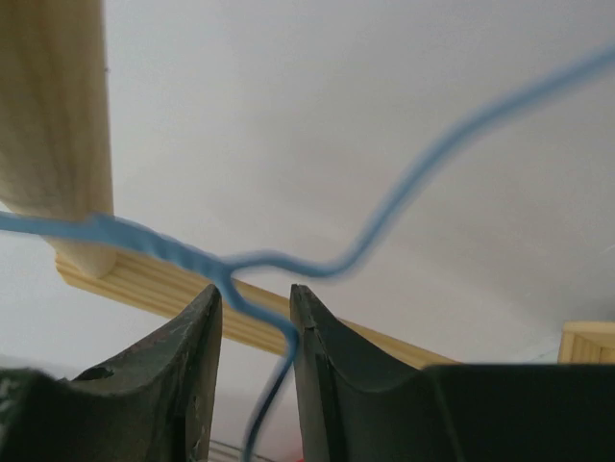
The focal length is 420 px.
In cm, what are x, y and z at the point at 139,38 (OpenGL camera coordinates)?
(-15.4, 17.6, -36.7)

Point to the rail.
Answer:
(25, 95)

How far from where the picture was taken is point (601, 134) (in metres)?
0.400

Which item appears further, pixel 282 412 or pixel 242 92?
pixel 282 412

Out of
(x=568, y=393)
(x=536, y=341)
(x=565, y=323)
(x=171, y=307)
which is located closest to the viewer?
(x=568, y=393)

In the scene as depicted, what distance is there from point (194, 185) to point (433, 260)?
0.987 ft

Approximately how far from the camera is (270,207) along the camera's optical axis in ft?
1.591

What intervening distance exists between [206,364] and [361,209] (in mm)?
392

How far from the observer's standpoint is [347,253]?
1.720 feet

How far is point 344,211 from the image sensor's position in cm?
48.1

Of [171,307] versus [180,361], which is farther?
[171,307]

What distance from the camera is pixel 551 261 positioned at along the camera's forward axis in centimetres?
50.4

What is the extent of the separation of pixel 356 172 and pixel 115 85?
0.850 ft

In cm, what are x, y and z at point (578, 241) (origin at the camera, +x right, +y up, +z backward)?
(29.5, -1.1, -48.1)

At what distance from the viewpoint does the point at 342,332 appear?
9.8 centimetres

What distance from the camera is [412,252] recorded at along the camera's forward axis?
514 mm

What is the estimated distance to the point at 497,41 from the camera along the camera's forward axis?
35.5 centimetres

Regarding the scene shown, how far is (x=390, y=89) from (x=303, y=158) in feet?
0.359
